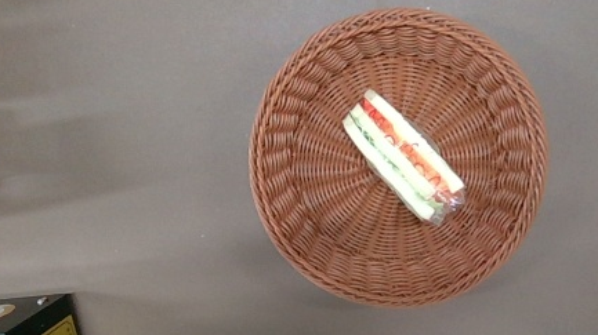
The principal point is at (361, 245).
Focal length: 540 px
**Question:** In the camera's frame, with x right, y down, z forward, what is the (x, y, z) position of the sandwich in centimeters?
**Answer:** (3.7, -8.1, 48.4)

